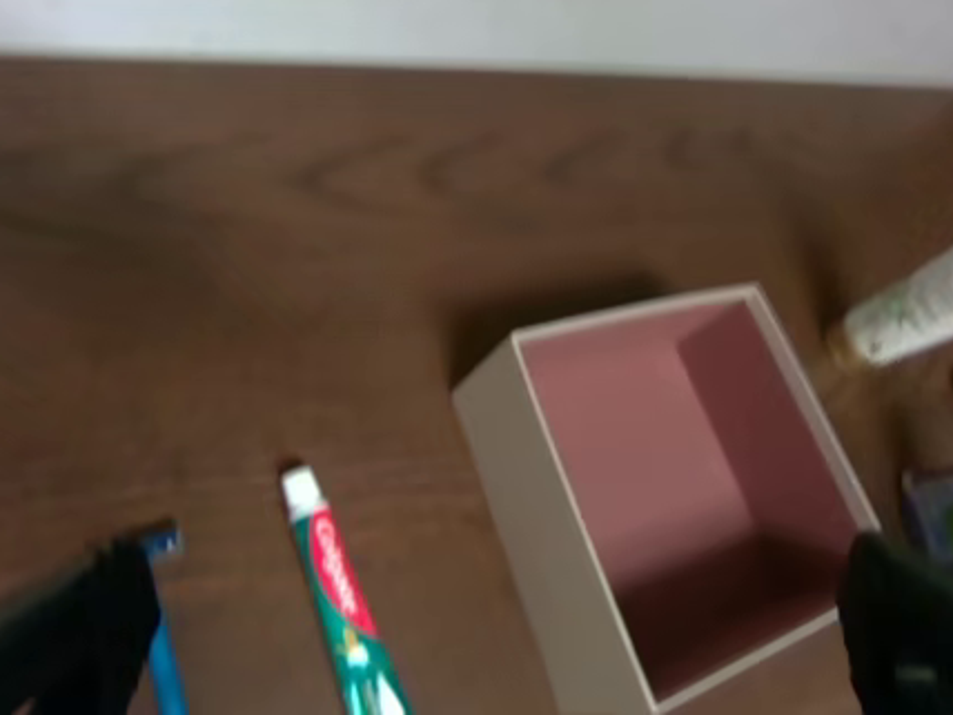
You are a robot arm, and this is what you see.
The depth of the toothpaste tube located at 364,682 is 0.353m.
For a straight-on approach to the toothpaste tube located at 364,682, shift the end effector 0.056m left and 0.245m down.
Relative to the jaws, the side-to-side position of the white cap located at 299,480 is 0.095m left.
In the gripper's forward direction, the gap from the tips to the white cap located at 299,480 measures 0.234m.
